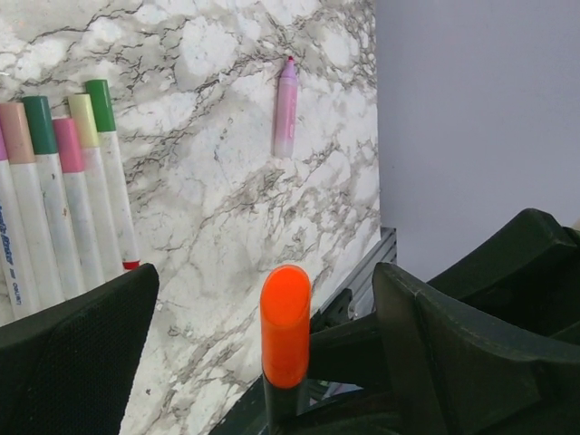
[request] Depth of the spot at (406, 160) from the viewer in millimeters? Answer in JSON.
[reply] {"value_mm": 701}
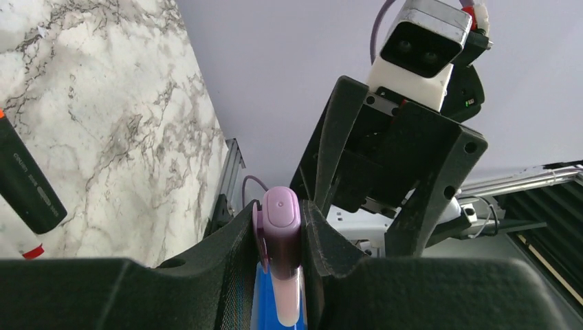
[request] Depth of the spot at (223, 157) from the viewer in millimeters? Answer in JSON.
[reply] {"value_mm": 660}
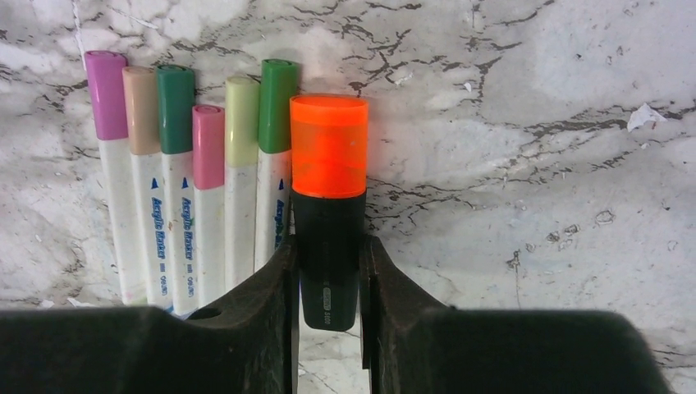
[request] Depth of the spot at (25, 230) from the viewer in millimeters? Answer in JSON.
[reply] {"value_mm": 178}
